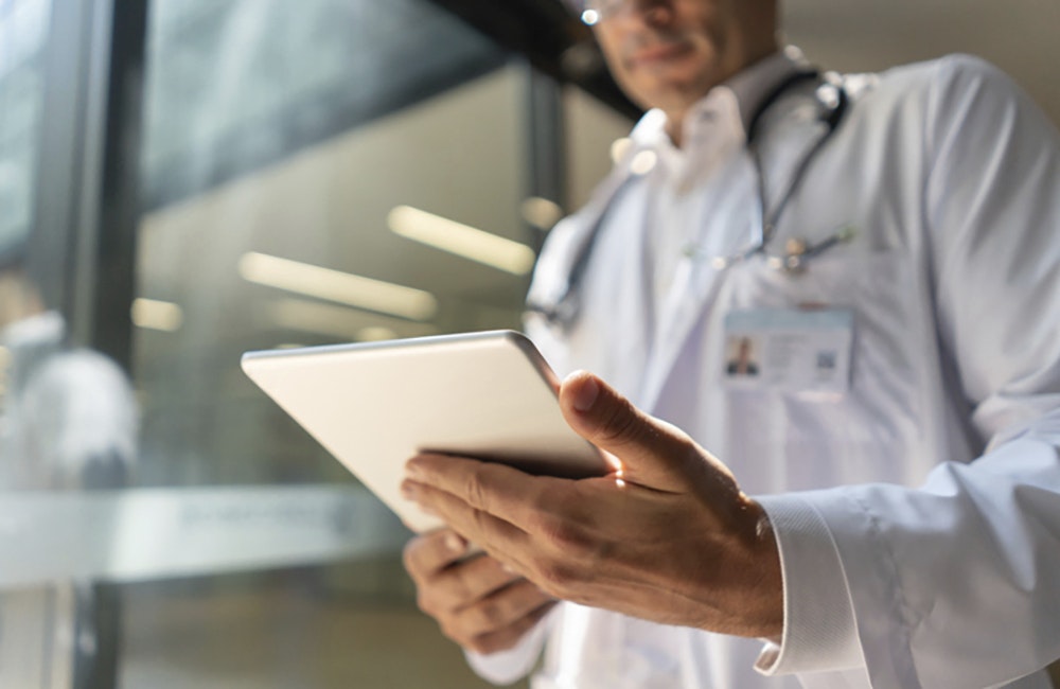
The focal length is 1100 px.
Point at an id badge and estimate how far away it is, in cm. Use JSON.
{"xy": [789, 350], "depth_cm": 75.3}
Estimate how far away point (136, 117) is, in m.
0.915
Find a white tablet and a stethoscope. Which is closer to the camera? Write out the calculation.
White tablet: at (427, 407), depth: about 57.6 cm
Stethoscope: at (771, 216), depth: about 80.3 cm
Depths: 57.6 < 80.3
Answer: white tablet
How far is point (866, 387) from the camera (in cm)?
73.6
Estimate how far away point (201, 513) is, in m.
0.929
